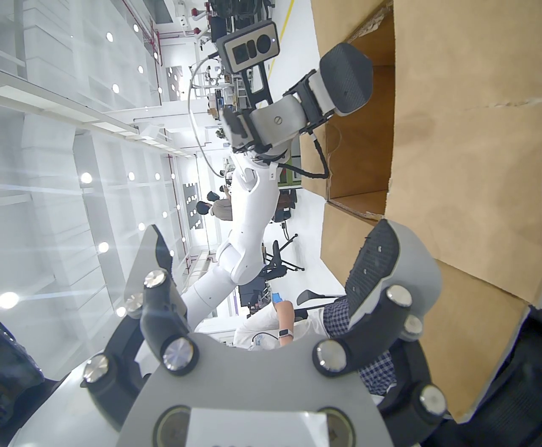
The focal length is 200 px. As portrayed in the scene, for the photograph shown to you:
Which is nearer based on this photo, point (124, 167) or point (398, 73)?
point (398, 73)

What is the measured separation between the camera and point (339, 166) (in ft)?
1.102

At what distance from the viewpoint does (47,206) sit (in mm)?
3641

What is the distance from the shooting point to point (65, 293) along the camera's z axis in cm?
380.8

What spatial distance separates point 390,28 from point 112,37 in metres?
6.975

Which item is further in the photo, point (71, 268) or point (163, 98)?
point (163, 98)

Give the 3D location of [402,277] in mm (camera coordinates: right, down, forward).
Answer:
(51, 23, 72)

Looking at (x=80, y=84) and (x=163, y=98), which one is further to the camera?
(x=163, y=98)

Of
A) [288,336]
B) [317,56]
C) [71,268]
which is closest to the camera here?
[288,336]

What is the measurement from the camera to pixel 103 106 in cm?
441.8

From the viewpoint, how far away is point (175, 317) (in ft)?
0.240

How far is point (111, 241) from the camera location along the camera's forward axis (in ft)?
15.333

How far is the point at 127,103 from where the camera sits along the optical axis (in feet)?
16.808

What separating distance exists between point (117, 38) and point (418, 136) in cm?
720.9

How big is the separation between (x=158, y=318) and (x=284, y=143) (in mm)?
230

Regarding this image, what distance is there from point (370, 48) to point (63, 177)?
5652mm

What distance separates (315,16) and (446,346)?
0.426 metres

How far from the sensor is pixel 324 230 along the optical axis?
1.283ft

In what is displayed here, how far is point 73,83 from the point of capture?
3.669m

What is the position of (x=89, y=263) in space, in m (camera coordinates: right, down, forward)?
(-3.823, 1.044, 4.299)

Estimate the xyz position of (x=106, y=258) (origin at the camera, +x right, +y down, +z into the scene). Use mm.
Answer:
(-3677, 1018, 4652)

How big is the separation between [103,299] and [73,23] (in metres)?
5.809

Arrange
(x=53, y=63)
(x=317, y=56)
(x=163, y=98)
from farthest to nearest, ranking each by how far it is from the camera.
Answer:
(x=163, y=98) → (x=53, y=63) → (x=317, y=56)
